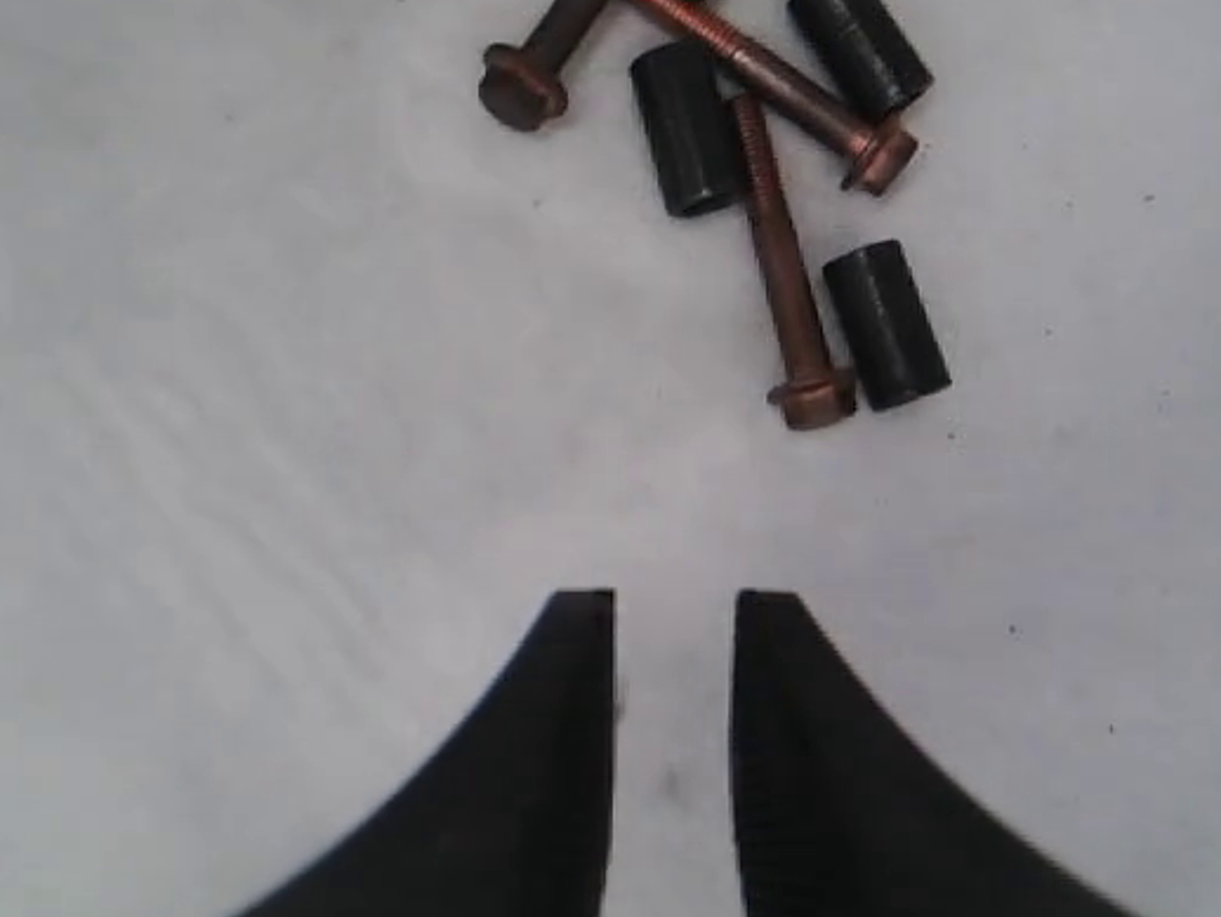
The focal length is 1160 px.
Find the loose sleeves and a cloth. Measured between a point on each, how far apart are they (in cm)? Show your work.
Loose sleeves: pixel (882, 324), depth: about 24.6 cm
Cloth: pixel (196, 444), depth: about 23.8 cm
Offset in the image plane: about 14.4 cm
Depth offset = 24.6 - 23.8 = 0.8 cm
Distance = sqrt(offset in the image plane^2 + depth offset^2) = sqrt(14.4^2 + 0.8^2) = 14.4 cm
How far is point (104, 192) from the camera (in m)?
0.25
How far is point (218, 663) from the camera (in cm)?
22.8
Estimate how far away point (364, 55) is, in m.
0.27
